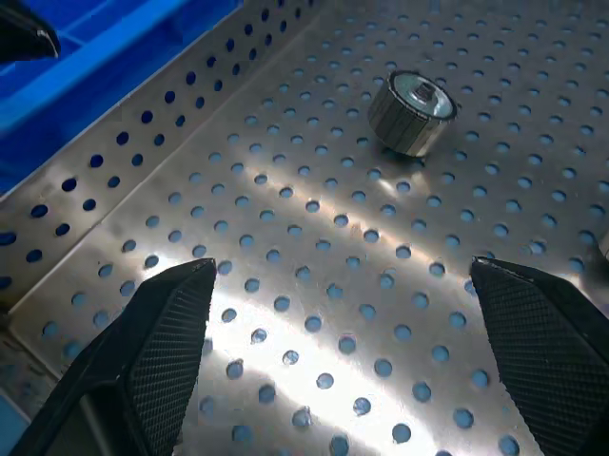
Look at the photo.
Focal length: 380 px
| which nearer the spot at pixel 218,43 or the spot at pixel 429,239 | the spot at pixel 429,239 |
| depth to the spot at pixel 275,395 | 14.7 centimetres |
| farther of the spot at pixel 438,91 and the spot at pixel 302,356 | the spot at pixel 438,91 |
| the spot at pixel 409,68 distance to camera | 23.7 centimetres |
